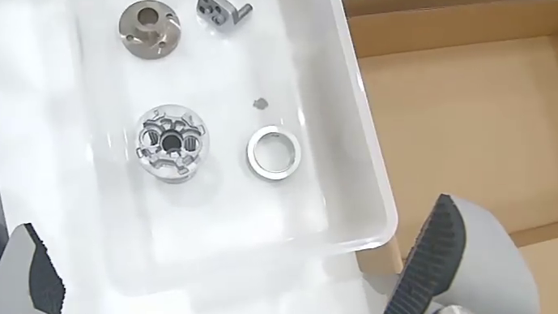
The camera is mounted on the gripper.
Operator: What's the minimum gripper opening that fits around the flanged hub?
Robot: The width of the flanged hub is 0.054 m.
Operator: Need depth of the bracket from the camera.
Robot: In this image, the depth of the bracket is roughly 0.362 m.
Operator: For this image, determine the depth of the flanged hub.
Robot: The camera sees the flanged hub at a depth of 0.351 m.
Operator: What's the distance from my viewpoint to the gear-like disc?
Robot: The gear-like disc is at a depth of 0.307 m.
